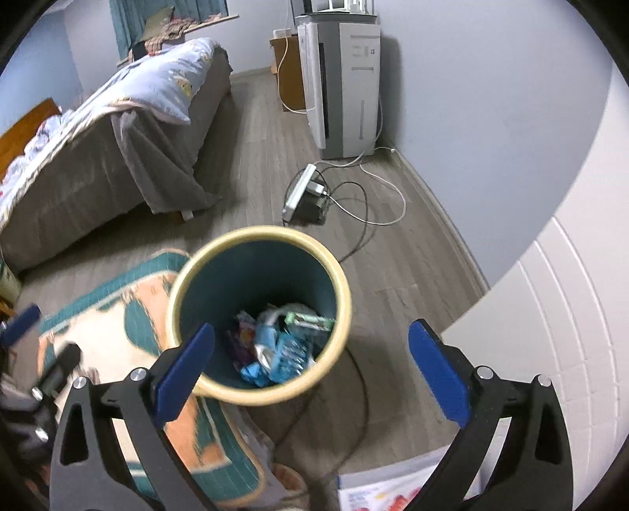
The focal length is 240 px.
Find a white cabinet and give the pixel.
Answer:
(550, 315)

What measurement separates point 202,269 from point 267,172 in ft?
2.172

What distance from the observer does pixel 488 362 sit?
0.303m

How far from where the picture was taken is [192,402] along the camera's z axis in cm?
25.4

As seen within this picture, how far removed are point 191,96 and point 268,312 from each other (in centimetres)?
89.6

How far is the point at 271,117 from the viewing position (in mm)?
1266

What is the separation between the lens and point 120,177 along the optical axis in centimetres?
56.0

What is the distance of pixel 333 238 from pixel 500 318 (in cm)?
49.7

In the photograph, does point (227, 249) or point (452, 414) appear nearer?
point (452, 414)

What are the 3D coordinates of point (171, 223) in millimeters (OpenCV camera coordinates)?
(-522, -128, 794)

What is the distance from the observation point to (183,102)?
636 millimetres

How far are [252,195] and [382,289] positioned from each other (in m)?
0.553

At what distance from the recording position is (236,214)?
78.4 centimetres

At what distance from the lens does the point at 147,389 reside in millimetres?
58

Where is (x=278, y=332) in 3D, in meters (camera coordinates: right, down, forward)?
(-0.064, 0.144, 0.446)

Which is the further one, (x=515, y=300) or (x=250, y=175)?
(x=250, y=175)

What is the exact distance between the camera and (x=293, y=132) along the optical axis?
1.106 m

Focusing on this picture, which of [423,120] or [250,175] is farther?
[250,175]
